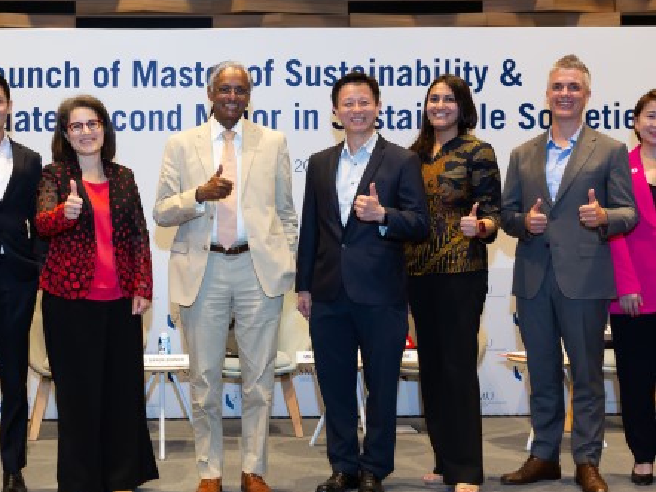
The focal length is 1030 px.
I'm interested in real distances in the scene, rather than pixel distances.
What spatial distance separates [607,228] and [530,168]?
43cm

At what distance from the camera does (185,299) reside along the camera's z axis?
4.12 m

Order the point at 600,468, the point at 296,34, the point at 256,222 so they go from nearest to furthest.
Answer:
the point at 256,222
the point at 600,468
the point at 296,34

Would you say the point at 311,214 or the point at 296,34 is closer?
the point at 311,214

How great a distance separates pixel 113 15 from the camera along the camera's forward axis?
676 centimetres

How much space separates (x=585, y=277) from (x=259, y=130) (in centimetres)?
148

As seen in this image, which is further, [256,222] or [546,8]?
[546,8]

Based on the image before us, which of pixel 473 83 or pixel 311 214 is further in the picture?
pixel 473 83

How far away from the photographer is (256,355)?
419 cm

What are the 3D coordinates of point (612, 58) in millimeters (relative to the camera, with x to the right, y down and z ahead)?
(1784, -1180, 6709)

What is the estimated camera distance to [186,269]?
413 centimetres

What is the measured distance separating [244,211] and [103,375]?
2.90 feet

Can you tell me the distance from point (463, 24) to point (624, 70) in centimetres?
108

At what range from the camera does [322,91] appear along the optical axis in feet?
21.4

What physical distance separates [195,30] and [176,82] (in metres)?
0.34

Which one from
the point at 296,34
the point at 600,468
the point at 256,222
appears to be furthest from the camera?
the point at 296,34

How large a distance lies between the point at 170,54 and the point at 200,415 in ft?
9.72

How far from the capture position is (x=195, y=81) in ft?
21.1

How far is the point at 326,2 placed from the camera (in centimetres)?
689

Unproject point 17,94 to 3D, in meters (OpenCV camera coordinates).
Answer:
(-1.93, -0.95, 6.31)

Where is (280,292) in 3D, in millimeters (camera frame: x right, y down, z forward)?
(-192, 186, 4147)

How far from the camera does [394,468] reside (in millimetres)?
4902

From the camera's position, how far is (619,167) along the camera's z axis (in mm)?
4394
